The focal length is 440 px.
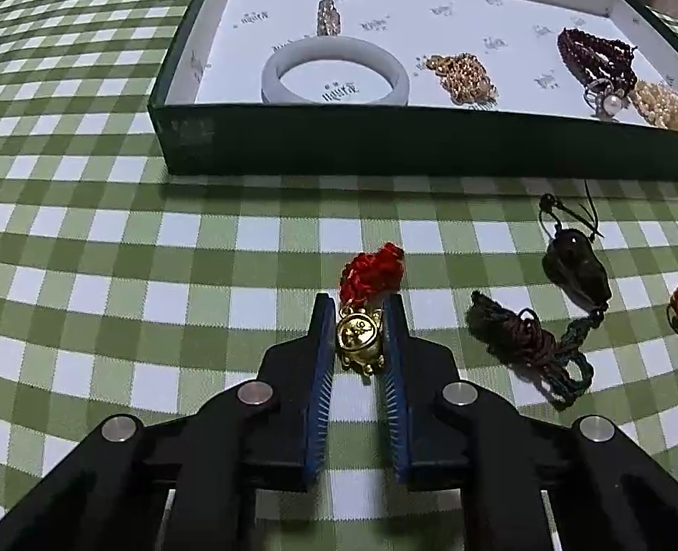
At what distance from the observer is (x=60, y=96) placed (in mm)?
184

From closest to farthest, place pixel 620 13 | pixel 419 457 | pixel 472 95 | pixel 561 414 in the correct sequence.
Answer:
pixel 419 457
pixel 561 414
pixel 472 95
pixel 620 13

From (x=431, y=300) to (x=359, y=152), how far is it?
0.196 feet

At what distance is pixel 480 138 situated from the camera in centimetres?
15.3

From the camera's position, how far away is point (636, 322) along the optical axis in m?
0.142

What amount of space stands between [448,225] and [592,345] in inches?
2.76

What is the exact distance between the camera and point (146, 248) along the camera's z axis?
14.5cm

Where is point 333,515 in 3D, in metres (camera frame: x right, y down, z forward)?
(-0.002, 0.066, 0.108)

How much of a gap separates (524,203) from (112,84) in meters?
0.207

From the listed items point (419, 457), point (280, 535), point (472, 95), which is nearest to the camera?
point (419, 457)

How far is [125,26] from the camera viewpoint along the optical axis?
8.76 inches

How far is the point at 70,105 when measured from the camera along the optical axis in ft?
0.595

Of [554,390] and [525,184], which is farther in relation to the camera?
[525,184]

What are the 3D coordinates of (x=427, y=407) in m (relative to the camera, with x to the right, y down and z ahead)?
(0.017, 0.026, 0.081)

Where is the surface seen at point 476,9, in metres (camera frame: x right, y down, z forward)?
(0.097, -0.185, 0.260)

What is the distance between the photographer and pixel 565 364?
0.425 ft

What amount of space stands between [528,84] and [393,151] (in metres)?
0.119

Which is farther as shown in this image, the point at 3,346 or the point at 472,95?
the point at 472,95

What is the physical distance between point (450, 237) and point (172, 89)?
0.120 metres

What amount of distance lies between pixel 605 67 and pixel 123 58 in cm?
28.7

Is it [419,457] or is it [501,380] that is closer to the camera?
[419,457]

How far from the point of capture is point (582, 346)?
0.137 m

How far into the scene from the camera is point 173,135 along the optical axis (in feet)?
0.466
